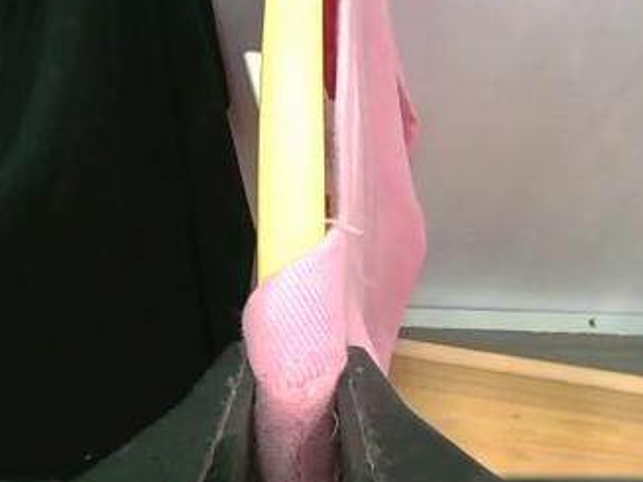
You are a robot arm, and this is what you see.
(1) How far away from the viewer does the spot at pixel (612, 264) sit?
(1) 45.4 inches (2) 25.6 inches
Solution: (2) 25.6 inches
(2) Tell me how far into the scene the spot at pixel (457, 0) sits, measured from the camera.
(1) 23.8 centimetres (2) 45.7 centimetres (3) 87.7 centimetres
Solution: (2) 45.7 centimetres
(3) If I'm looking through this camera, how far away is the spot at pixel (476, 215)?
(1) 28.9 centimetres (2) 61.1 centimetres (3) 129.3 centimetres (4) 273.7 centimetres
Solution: (2) 61.1 centimetres
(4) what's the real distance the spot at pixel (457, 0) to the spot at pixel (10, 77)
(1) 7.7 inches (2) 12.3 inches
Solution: (2) 12.3 inches
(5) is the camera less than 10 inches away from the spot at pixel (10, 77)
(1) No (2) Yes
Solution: (2) Yes
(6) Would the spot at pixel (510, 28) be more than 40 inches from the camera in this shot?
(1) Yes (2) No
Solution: (2) No
